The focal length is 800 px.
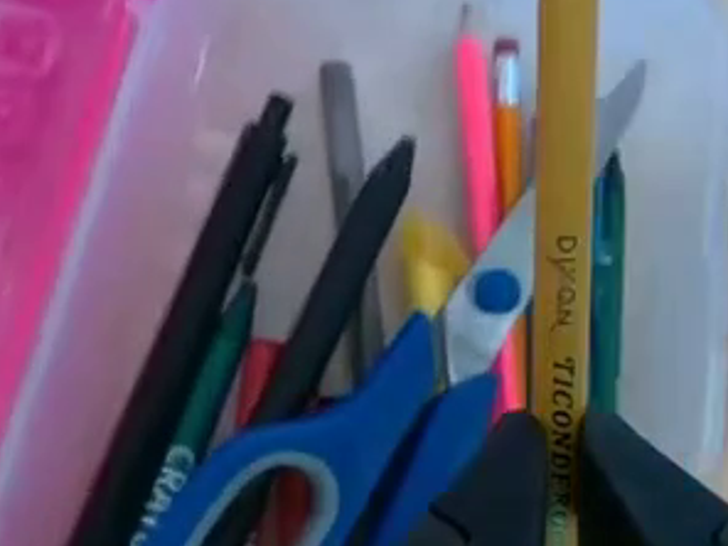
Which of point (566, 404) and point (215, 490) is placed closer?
point (566, 404)

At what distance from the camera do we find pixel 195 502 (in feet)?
0.477

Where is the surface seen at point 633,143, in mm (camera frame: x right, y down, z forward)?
(76, -37, 219)

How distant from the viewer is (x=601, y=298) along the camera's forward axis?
190 mm

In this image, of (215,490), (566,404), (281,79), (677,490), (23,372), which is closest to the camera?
(677,490)

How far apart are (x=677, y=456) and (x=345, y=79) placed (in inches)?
4.99

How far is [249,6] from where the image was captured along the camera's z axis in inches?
7.79

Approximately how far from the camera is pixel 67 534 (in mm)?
157

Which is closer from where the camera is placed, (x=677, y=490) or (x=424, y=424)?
(x=677, y=490)

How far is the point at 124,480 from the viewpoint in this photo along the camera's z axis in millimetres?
157

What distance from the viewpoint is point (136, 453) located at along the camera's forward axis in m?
0.160

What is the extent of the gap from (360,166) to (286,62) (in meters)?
0.031

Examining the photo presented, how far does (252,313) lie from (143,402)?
0.028m

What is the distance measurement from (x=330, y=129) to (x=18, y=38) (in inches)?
2.75

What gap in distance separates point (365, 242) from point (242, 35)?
59 mm

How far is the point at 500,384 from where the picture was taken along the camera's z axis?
0.172 metres

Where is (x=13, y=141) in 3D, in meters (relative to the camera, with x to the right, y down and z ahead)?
(-0.073, -0.028, 0.184)

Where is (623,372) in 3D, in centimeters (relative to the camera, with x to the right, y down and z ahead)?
(6.8, 2.6, 19.9)

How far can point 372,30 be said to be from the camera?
0.676ft

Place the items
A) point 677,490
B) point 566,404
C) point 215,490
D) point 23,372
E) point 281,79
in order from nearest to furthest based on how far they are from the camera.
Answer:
point 677,490, point 566,404, point 215,490, point 23,372, point 281,79

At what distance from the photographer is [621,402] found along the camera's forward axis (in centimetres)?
19.7

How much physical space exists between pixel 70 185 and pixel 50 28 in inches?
1.50
